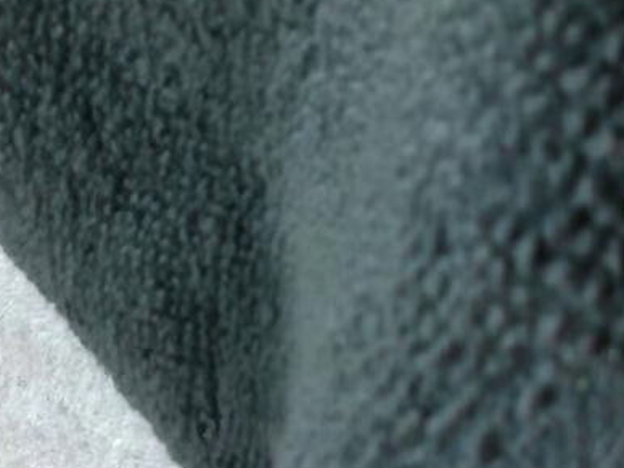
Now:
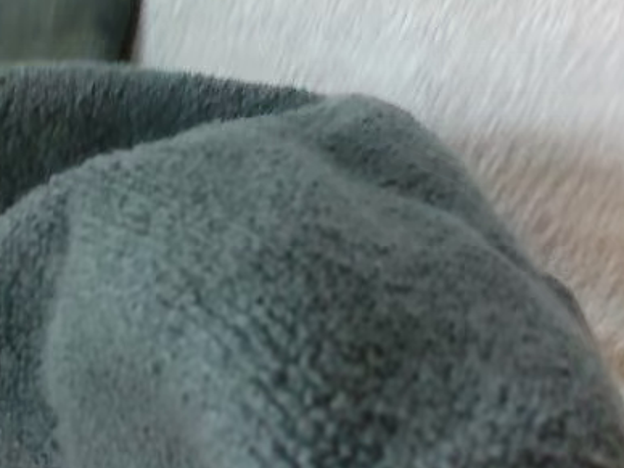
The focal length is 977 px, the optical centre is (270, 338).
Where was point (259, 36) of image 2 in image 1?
out of view
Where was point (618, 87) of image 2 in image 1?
out of view
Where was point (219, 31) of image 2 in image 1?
out of view
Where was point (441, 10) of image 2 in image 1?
out of view
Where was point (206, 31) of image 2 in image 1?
out of view
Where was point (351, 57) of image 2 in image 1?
out of view
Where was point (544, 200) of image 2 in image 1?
out of view
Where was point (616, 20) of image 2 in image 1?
out of view
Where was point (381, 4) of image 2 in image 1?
out of view
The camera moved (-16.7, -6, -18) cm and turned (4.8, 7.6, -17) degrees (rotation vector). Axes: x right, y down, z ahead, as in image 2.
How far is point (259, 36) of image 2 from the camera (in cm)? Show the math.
Match in image 1: out of view, so can't triangulate
Estimated depth ≈ 48.6 cm
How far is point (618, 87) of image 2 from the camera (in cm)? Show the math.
Match in image 1: out of view, so can't triangulate
Estimated depth ≈ 37.8 cm
